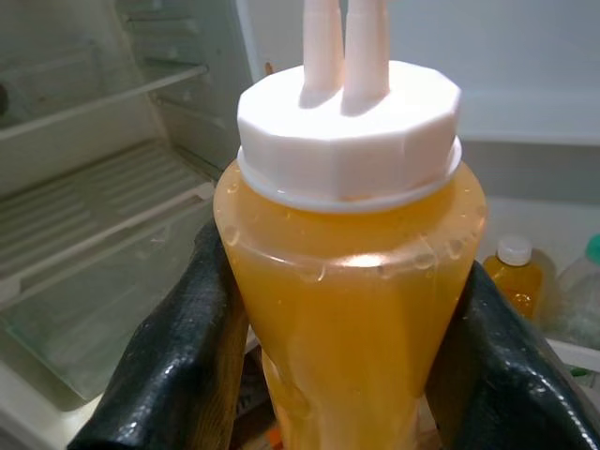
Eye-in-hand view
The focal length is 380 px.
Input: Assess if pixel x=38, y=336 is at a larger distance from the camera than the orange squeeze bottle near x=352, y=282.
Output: Yes
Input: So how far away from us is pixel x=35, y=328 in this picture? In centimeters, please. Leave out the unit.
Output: 47.9
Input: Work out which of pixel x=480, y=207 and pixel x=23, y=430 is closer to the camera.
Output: pixel x=480, y=207
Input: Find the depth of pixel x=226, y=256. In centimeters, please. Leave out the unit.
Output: 7.1
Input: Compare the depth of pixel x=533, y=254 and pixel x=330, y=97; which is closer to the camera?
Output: pixel x=330, y=97
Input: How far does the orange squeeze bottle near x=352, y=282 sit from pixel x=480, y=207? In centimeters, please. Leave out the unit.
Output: 2.8
